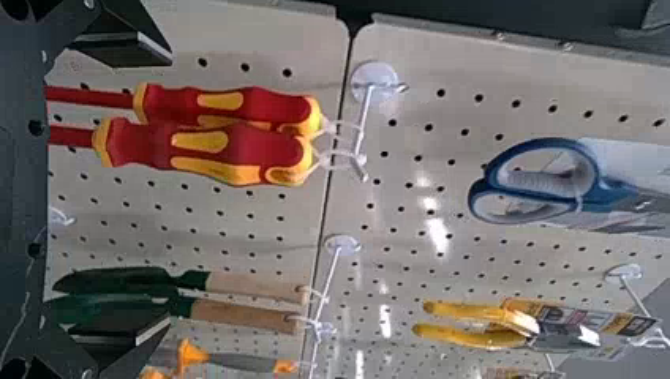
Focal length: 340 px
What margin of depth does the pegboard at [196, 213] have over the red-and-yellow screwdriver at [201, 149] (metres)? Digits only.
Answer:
0.171
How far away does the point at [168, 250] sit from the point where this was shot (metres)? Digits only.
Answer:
0.364
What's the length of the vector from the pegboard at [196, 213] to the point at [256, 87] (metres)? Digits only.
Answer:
0.191
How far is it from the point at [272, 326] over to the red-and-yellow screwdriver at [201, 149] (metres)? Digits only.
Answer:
0.184
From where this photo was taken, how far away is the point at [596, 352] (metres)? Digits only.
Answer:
0.322
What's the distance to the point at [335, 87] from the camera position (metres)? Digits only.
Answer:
0.248
